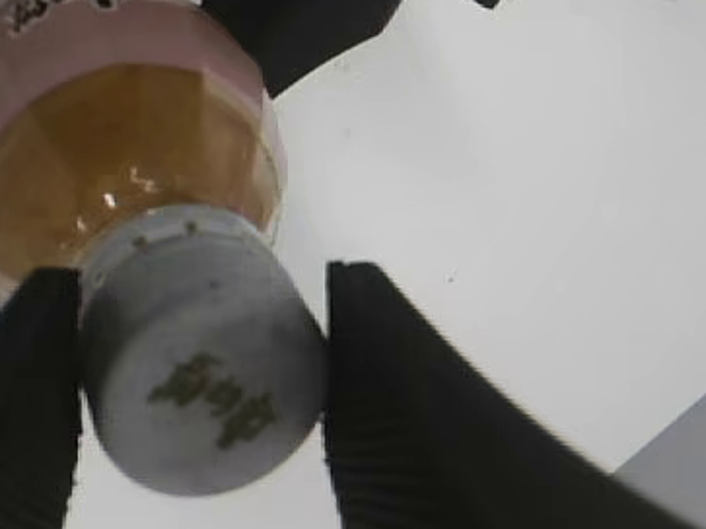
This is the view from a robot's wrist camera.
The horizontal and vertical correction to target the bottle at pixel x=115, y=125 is 1.2 cm left and 2.1 cm up.
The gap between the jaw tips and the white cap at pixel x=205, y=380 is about 1.5 cm.
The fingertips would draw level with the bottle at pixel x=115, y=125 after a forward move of 2.1 cm.
